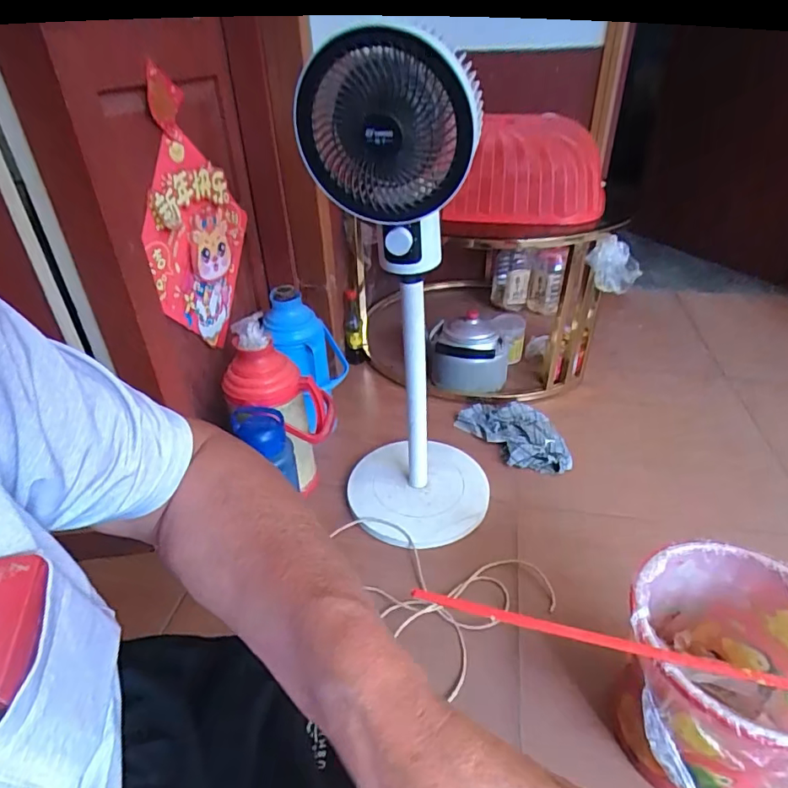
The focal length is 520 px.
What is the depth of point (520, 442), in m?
1.223
